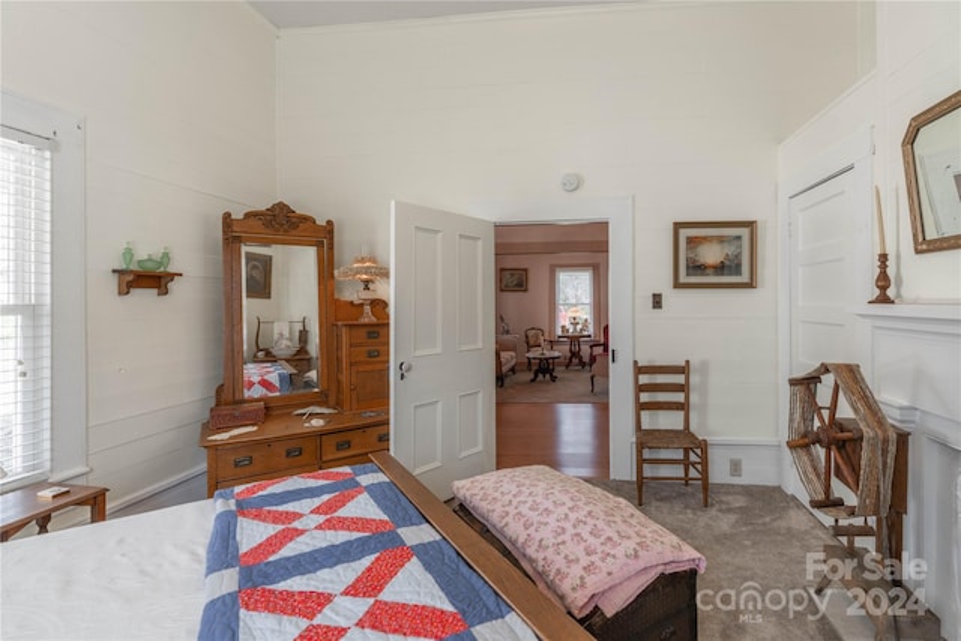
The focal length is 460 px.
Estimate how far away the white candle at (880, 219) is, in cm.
205.7
